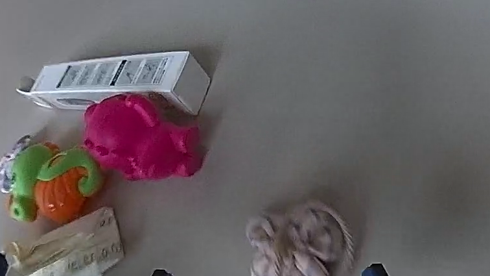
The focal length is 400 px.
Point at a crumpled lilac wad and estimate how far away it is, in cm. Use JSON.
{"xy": [297, 249], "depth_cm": 15.5}
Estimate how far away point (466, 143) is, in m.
0.16
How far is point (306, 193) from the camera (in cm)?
17.6
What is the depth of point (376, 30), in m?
0.21
